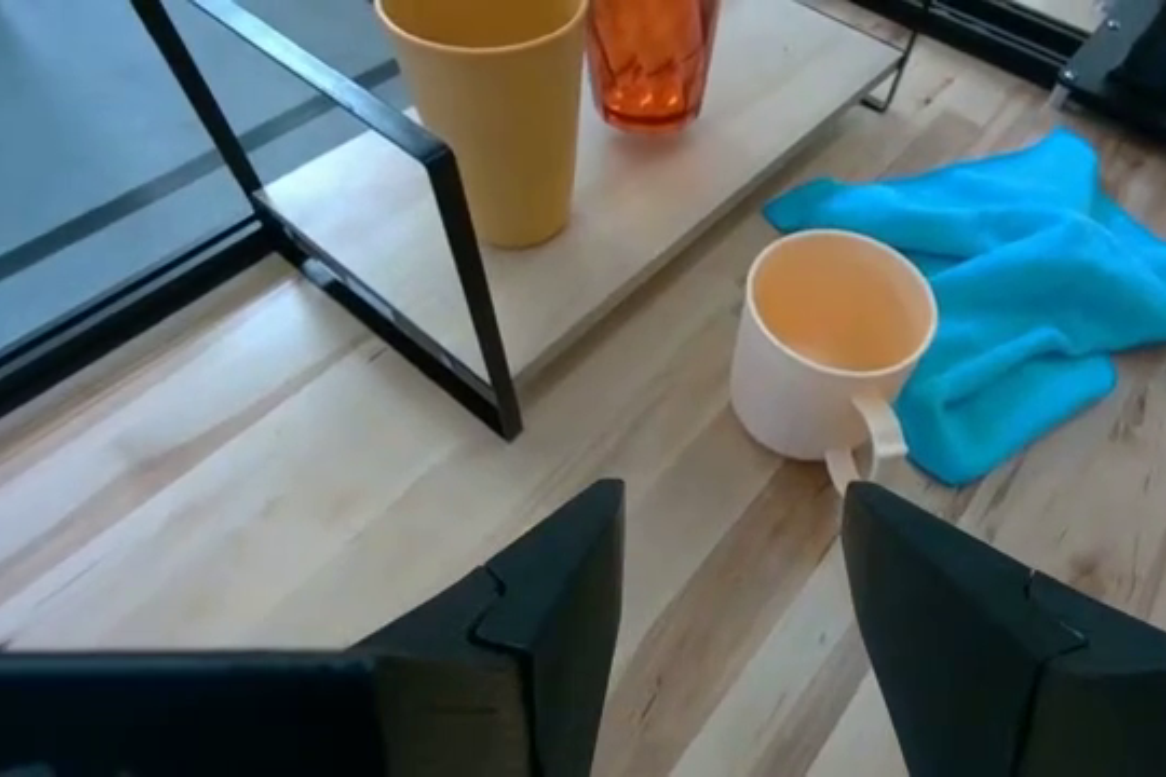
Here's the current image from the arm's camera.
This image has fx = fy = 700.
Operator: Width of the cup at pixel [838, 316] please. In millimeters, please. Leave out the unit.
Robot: 75
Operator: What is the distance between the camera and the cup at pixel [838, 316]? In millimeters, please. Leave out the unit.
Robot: 366
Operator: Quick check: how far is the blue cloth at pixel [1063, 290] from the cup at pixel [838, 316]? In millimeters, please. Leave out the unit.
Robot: 154
